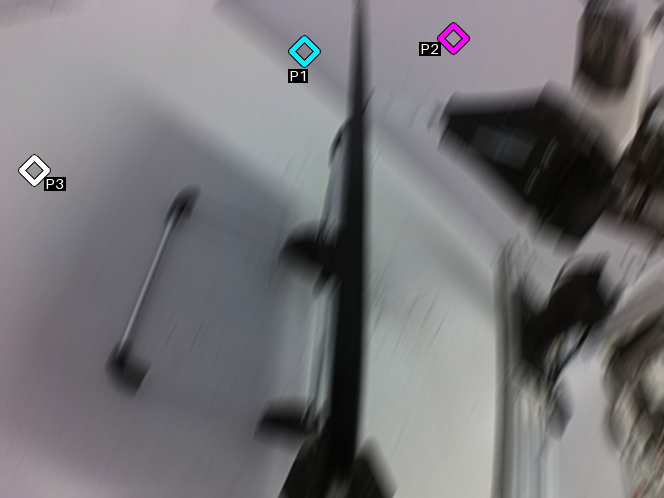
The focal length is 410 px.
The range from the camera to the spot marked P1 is 65 cm.
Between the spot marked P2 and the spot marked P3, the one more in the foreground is the spot marked P3.
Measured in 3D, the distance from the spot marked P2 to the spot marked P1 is 25 cm.
